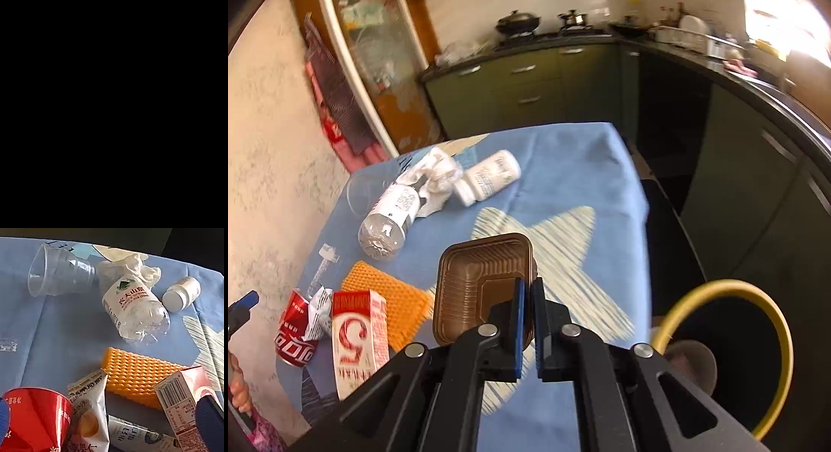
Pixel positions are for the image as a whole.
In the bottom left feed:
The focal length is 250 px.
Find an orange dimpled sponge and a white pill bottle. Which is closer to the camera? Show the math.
Orange dimpled sponge: pixel (135, 377), depth ≈ 27.0 cm
White pill bottle: pixel (180, 295), depth ≈ 38.9 cm
Depths: 27.0 < 38.9
Closer: orange dimpled sponge
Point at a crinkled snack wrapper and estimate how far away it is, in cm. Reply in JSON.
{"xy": [87, 423], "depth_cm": 19.8}
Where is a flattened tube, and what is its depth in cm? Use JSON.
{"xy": [141, 441], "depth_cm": 21.7}
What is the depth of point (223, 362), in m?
0.361
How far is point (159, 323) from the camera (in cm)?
30.1
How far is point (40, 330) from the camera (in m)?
0.318
